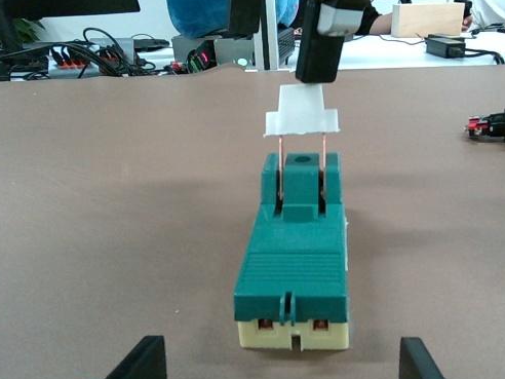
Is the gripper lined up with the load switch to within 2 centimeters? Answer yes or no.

No.

